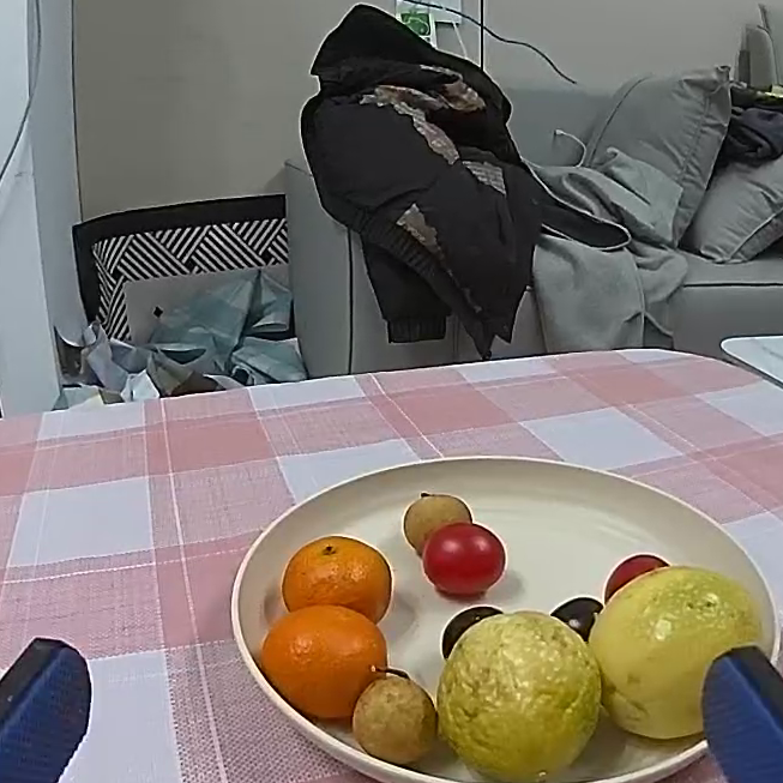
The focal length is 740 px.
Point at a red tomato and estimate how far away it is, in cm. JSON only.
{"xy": [464, 560], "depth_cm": 27.2}
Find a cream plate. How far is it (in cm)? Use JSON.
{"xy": [565, 522], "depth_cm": 32.8}
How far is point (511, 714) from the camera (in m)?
0.177
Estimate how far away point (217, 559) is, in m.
0.312
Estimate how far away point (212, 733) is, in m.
0.219
